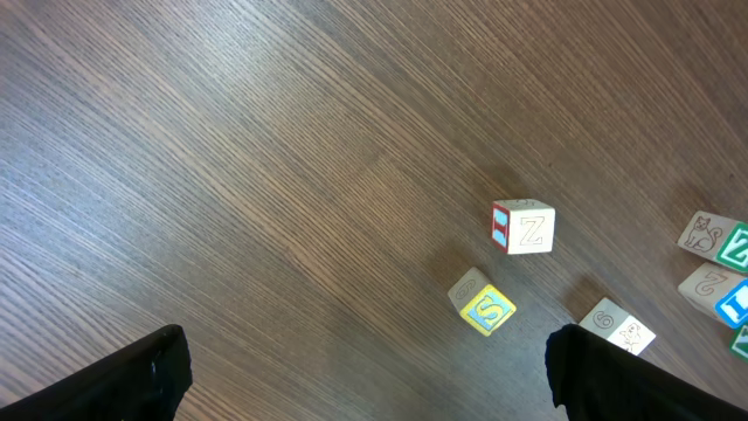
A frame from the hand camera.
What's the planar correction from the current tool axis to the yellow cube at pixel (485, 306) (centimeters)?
You'd move 7.5 centimeters right and 9.7 centimeters down.
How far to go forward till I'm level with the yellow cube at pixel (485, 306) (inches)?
5.1 inches in the pointing direction.
